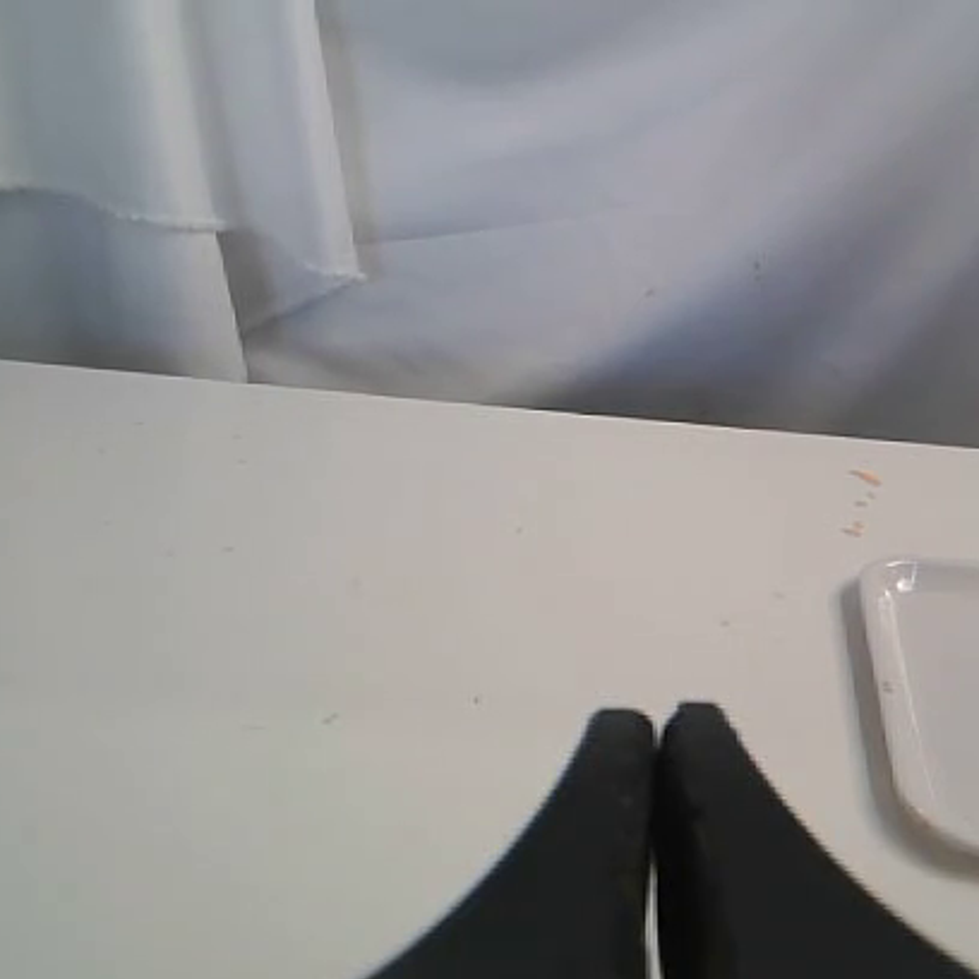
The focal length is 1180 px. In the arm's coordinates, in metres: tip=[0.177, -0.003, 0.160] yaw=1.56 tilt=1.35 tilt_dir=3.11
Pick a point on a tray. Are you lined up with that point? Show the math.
Tray: pixel (905, 769)
Spot straight below the gripper: below the picture
Offset right in the picture ~ 0.110 m
Offset up in the picture ~ 0.233 m
Picture right, in the arm's axes = (cos(yaw), sin(yaw)) = (cos(1.56), sin(1.56)) = (0.011, 1.000)
Picture up, in the arm's axes = (-sin(yaw), cos(yaw)) = (-1.000, 0.011)
Move = offset right * picture right + offset up * picture up = 0.110 * (0.011, 1.000) + 0.233 * (-1.000, 0.011) = (-0.232, 0.113) m
Target = tip + move = (0.177, -0.003) + (-0.232, 0.113) = (-0.055, 0.110) m
Distance to move = sqrt((-0.232)**2 + 0.113**2) = 0.258 m
Lined up (within 0.02 m)? 0.258 >= 0.02, so no
